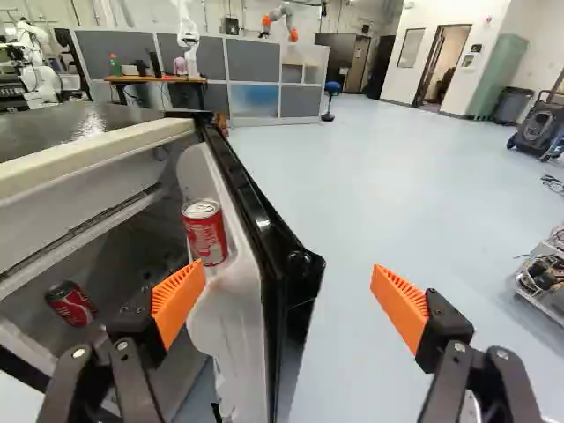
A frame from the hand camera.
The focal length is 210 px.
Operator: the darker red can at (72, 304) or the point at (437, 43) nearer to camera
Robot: darker red can at (72, 304)
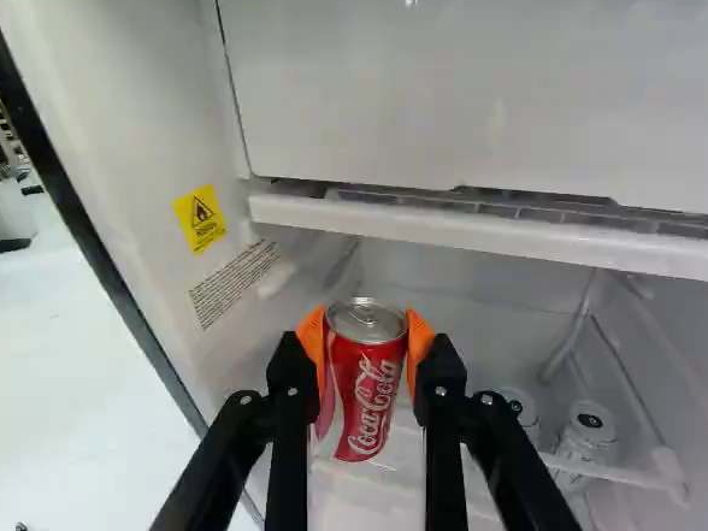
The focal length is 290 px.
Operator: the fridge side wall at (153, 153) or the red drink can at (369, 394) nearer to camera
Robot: fridge side wall
